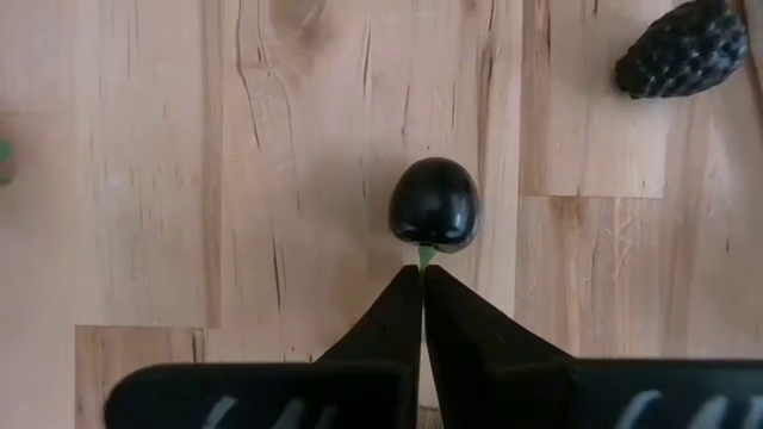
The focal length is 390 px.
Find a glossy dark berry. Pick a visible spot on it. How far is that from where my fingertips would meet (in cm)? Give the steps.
Where the fingertips would meet: pixel (426, 280), depth ≈ 10.9 cm
Glossy dark berry: pixel (435, 197), depth ≈ 9.8 cm
Ahead = object depth - fingertip depth = 9.8 - 10.9 = -1.1 cm
Right of the fingertips ≈ 0.1 cm
Down from the fingertips ≈ -2.3 cm
Total distance = √(ahead² + right² + down²) = √((-1.1)² + 0.1² + (-2.3)²) = 2.6 cm
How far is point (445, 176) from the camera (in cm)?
10.0
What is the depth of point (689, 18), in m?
0.097
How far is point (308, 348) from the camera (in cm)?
11.4
